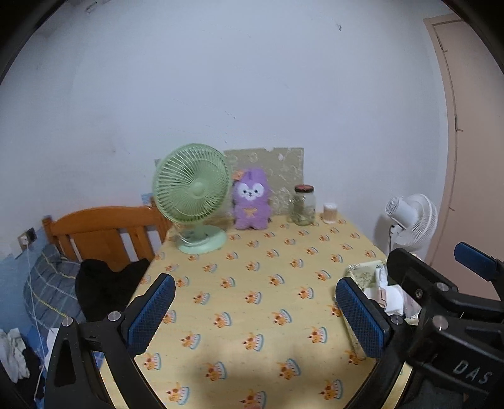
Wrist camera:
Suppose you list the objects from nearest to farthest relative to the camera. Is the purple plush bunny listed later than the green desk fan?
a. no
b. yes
b
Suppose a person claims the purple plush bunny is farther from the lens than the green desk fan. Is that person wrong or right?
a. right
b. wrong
a
